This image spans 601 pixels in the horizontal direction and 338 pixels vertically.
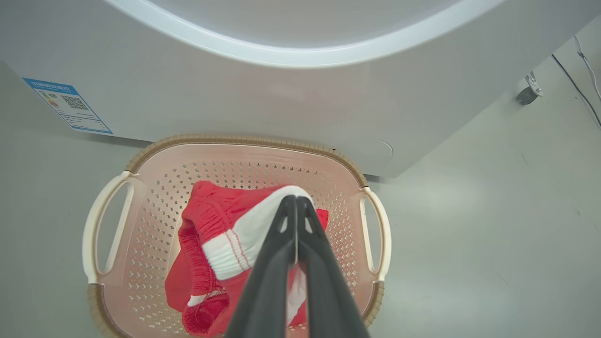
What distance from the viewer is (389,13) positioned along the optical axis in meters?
0.194

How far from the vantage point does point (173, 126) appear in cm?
29.3

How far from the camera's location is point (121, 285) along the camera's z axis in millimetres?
216

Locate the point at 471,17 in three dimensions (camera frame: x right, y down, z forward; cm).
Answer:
(14.0, -13.1, 18.0)

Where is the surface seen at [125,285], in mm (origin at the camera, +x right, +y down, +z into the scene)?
(-170, 105, 221)

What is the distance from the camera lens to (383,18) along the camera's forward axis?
19.7 cm

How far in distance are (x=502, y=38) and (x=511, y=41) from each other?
0.033 feet

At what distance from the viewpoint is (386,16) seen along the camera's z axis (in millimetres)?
196

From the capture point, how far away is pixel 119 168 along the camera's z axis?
332 mm

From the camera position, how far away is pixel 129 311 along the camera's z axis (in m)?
0.214

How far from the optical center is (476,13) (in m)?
0.177
